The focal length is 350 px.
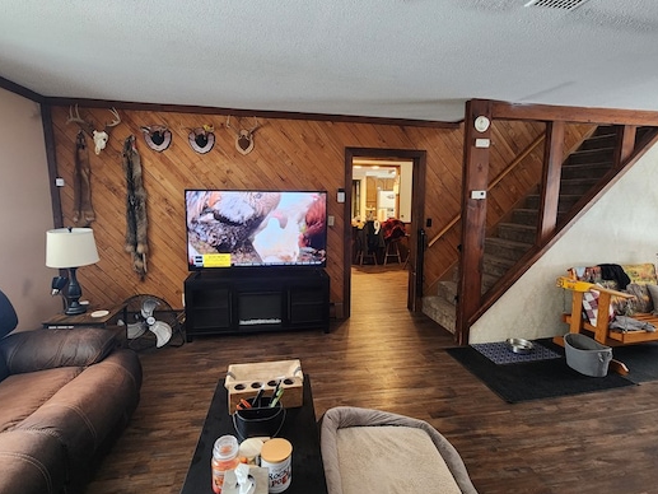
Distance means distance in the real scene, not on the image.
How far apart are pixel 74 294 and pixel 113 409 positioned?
1.53 metres

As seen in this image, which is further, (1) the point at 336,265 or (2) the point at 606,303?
(1) the point at 336,265

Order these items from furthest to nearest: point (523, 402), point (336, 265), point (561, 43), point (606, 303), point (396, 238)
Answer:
point (396, 238) → point (336, 265) → point (606, 303) → point (523, 402) → point (561, 43)

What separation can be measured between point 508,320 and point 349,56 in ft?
9.89

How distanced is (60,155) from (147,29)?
2416 mm

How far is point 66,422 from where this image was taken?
1.60 meters

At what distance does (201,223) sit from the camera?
11.8 feet

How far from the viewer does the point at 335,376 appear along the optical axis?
291cm

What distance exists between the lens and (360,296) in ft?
17.5

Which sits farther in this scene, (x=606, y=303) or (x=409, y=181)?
(x=409, y=181)

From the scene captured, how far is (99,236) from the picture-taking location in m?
3.76

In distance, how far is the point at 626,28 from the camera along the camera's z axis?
6.08ft

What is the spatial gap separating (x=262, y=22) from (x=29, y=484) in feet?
7.54

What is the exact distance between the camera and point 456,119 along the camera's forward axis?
13.6ft

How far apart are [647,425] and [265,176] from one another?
3845 millimetres

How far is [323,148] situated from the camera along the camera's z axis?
4.03 metres

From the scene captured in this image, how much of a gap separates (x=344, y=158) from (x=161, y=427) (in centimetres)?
316

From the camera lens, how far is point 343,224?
422cm

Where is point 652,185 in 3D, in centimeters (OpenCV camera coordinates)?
(355, -68, 381)

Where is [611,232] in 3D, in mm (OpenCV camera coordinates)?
(3095, -164, 3802)

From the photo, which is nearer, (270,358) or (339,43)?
(339,43)

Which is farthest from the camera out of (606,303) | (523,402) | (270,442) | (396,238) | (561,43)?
(396,238)

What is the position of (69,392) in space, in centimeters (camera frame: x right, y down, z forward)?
(-135, 75, 180)
